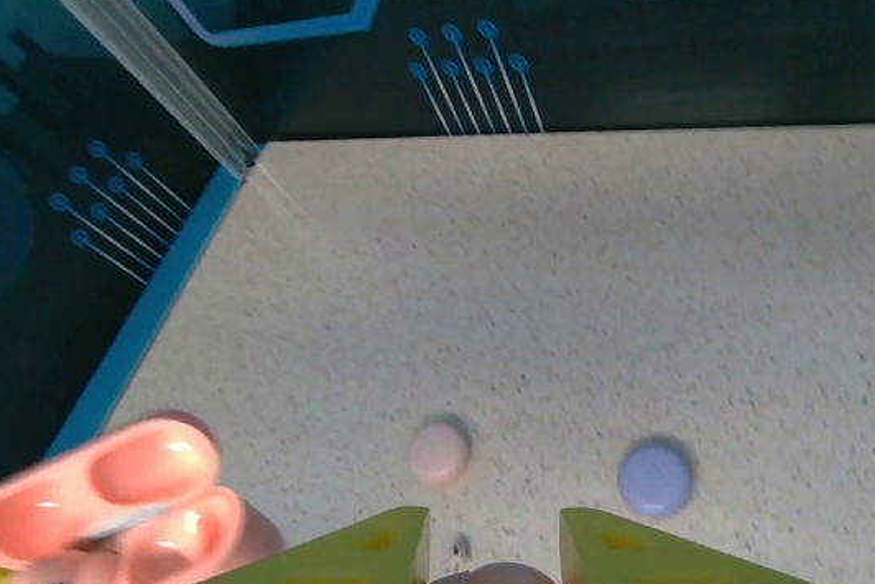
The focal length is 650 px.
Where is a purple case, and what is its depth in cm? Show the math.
Pixel: (655, 477)
Edge pixels: (619, 479), (693, 479)
Apparent span = 693 − 619 = 74 px
Real span ≈ 4.8 cm
Depth = focal length × real span / apparent span = 650 × 4.8 / 74 = 42.2 cm
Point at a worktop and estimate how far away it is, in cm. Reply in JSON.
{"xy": [813, 324], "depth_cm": 46.5}
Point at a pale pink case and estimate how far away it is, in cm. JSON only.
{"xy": [145, 471], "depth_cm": 14.6}
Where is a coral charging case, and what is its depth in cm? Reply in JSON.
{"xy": [112, 523], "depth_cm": 14.8}
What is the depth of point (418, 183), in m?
0.69
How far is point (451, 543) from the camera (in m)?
0.47
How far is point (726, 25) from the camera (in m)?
0.51
